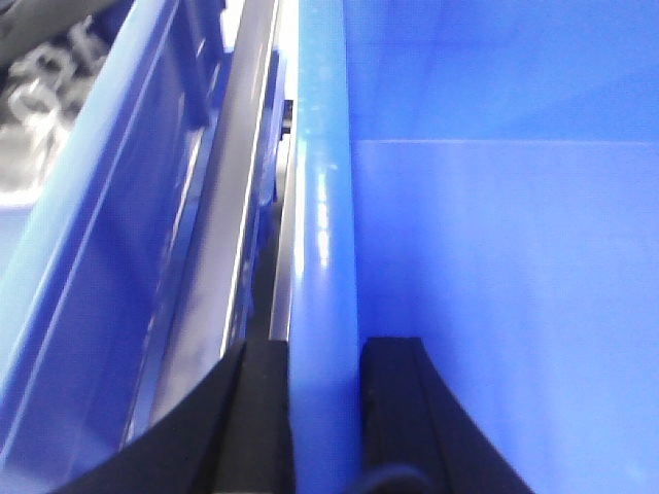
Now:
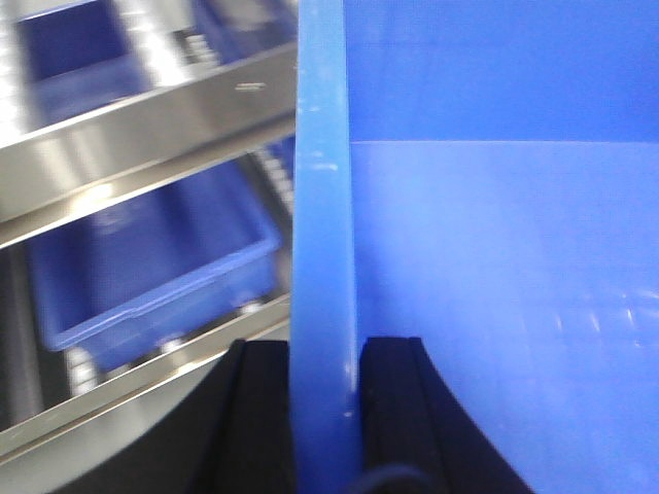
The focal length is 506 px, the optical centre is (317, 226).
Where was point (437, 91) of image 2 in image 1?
[469, 84]
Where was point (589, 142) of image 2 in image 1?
[616, 137]
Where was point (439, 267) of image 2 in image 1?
[469, 261]
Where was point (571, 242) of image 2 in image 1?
[601, 236]
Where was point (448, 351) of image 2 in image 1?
[481, 345]
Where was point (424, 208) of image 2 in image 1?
[454, 202]
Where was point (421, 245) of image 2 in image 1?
[451, 239]
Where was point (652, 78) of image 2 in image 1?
out of view
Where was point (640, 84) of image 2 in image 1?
out of view
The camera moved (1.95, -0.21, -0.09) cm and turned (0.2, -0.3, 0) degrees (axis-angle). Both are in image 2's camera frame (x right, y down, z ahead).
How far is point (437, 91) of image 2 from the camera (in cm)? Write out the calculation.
In image 1: (469, 84)
Lens distortion: small
Without the rotation = (469, 84) rotated by (-0.2, 0.3, 0) degrees = (472, 86)
Disparity in x = 472 − 437 = 35 px
Pixels from centre = 472 − 317 = 155 px
Depth = (focal length × move right − pixels from centre × move ahead) / disparity = (506 × 1.95 − 155 × (-0.09)) / 35 = (986.7 − (-13.95)) / 35 = 1000.65 / 35 = 28.6 cm
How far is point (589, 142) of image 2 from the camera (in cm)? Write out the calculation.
In image 1: (616, 137)
Lens distortion: small
Without the rotation = (616, 137) rotated by (-0.2, 0.3, 0) degrees = (619, 139)
Disparity in x = 619 − 589 = 30 px
Pixels from centre = 619 − 317 = 302 px
Depth = (focal length × move right − pixels from centre × move ahead) / disparity = (506 × 1.95 − 302 × (-0.09)) / 30 = (986.7 − (-27.18)) / 30 = 1013.88 / 30 = 33.8 cm
